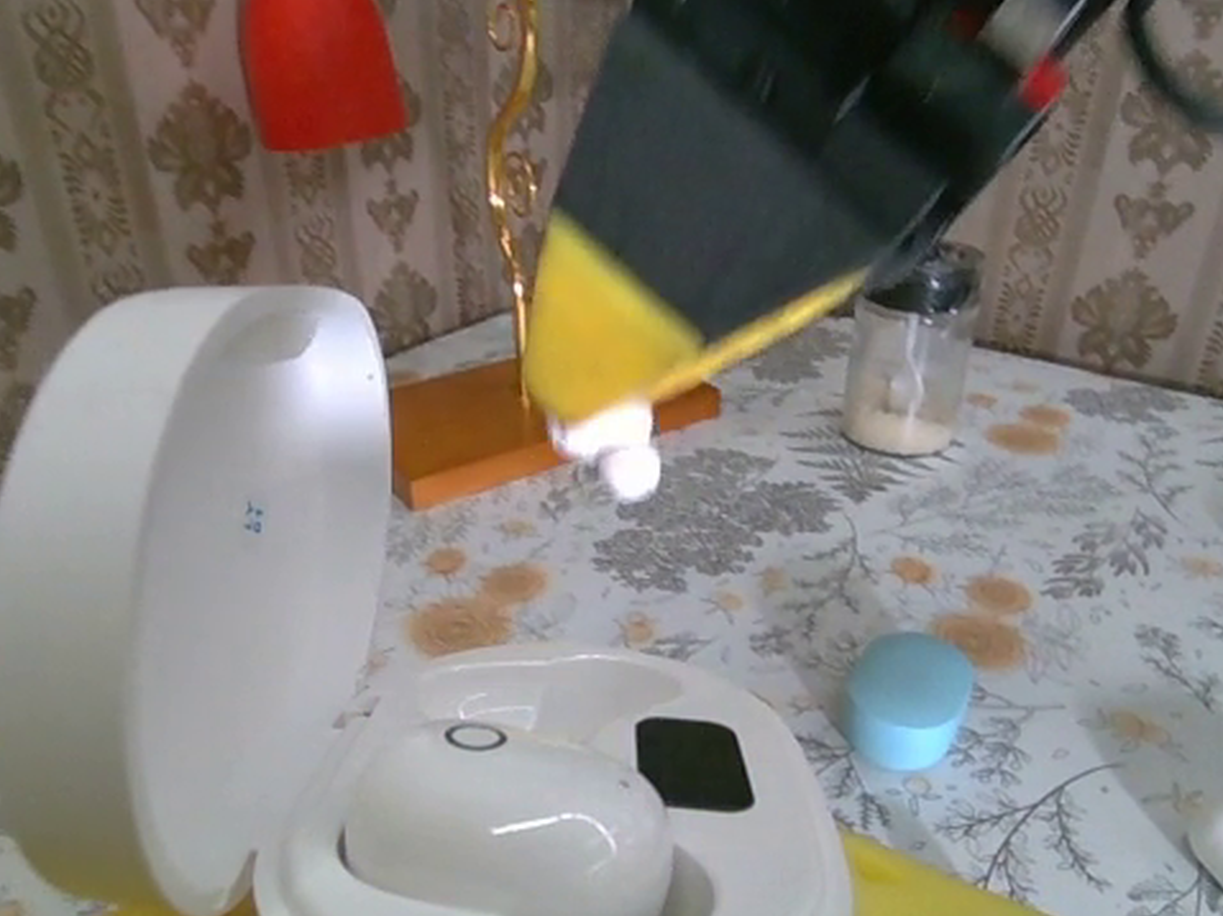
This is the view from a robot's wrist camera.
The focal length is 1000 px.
### Figure out the length of the seated earbud seen at 533,830. No need to be exact.
It's about 2 centimetres long.

### Tell me how far it is between the seated earbud seen at 533,830 and the charging case seen at 193,507. No need to be exact.
roughly 3 centimetres

